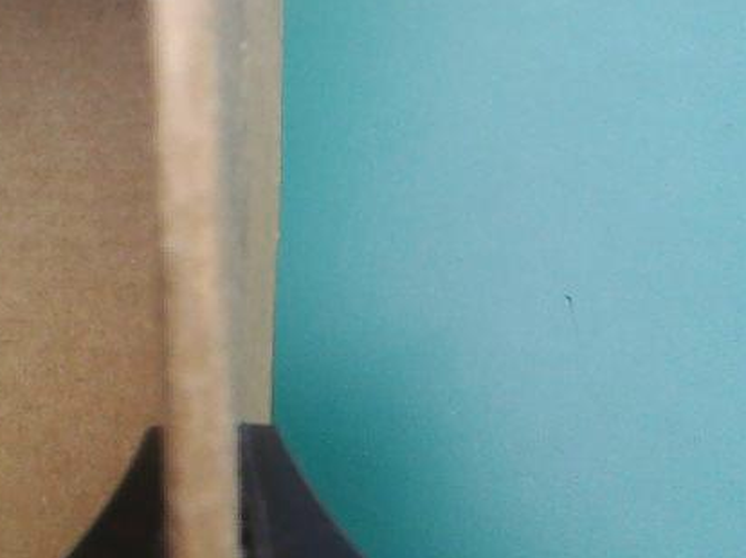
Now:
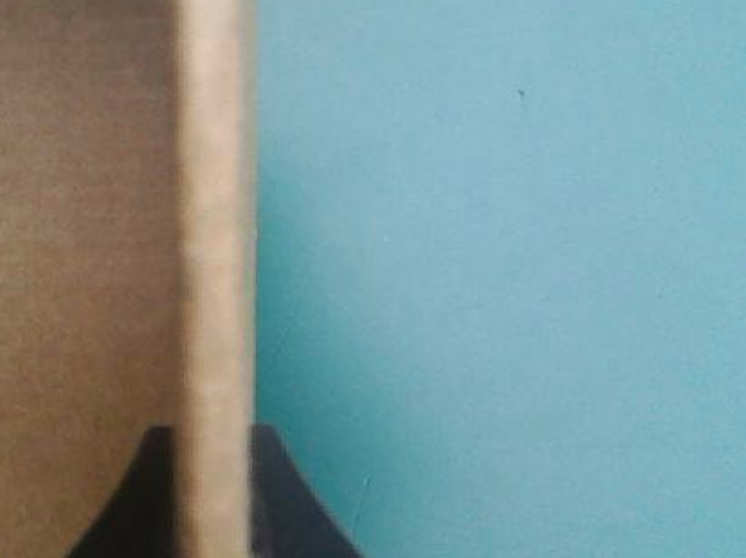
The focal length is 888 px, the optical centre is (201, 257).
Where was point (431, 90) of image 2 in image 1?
[496, 294]
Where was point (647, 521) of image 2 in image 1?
out of view
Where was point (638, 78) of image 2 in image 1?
[673, 292]
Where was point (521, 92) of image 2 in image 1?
[572, 299]
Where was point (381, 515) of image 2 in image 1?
out of view
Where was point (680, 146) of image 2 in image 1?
[711, 350]
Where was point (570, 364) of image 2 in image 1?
[614, 531]
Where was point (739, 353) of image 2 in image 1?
out of view
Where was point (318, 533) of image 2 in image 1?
on the gripper
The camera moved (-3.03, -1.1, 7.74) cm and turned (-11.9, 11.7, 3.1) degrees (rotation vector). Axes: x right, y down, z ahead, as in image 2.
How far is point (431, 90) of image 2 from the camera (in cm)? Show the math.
Match in image 1: (496, 294)
Lens distortion: small
With the camera's turn undone = (496, 294) rotated by (11.9, -11.7, -3.1) degrees = (304, 99)
Disparity in x = 304 − 431 = -127 px
Pixels from centre = 304 − 201 = 103 px
Depth = (focal length × move right − pixels from centre × move ahead) ÷ disparity = (888 × (-3.03) − 103 × 7.74) ÷ (-127) = (-2690.64 − 797.22) ÷ (-127) = -3487.86 ÷ (-127) = 27.5 cm
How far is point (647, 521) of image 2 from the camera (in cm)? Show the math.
Match in image 1: out of view, so can't triangulate
Depth by eye ≈ 25.3 cm
